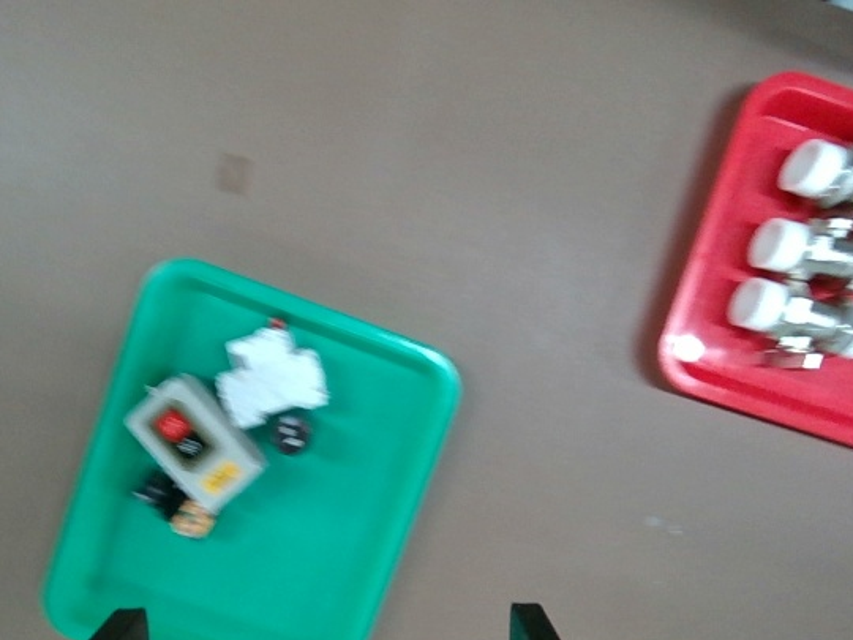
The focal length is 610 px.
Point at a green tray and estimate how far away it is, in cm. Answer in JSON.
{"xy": [263, 609], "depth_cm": 53.5}
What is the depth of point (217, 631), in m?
0.537
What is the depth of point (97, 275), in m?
0.499
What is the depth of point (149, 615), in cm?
53.4
